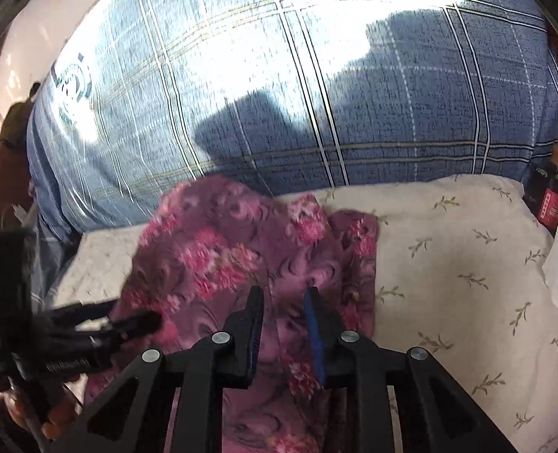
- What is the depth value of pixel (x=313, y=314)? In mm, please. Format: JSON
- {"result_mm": 93}
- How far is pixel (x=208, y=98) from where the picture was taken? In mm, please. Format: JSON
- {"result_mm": 208}
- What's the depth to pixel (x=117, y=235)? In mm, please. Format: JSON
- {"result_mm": 358}
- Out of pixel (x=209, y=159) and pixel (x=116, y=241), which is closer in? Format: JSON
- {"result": "pixel (x=209, y=159)"}
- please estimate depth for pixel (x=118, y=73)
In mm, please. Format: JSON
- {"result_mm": 202}
